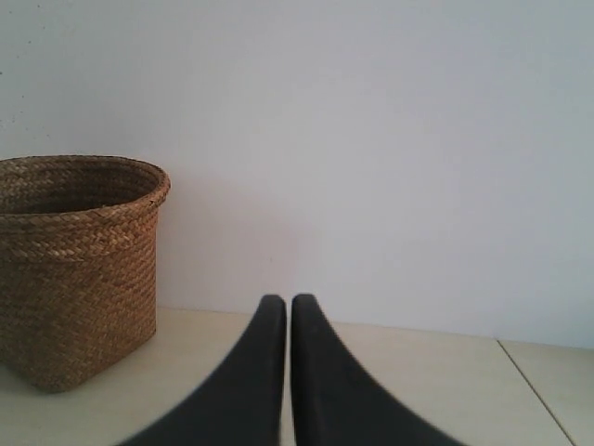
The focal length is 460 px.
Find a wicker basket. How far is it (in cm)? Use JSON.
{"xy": [75, 265], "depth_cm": 49.1}
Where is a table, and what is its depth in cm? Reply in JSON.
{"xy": [534, 385], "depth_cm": 64.9}
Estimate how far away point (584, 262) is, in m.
0.696
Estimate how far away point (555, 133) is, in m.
0.625
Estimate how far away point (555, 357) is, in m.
0.724
